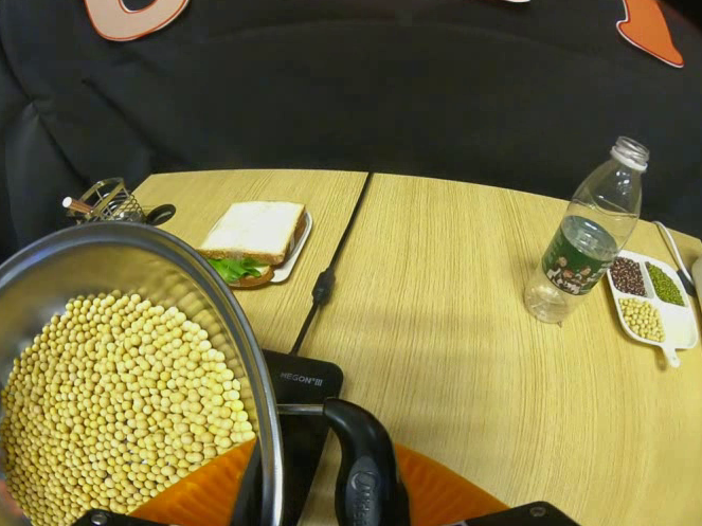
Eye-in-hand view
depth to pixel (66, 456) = 12.0 cm
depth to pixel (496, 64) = 32.2 cm
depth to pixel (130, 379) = 15.8 cm
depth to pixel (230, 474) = 9.3 cm
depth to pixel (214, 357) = 16.7 cm
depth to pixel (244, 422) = 14.2 cm
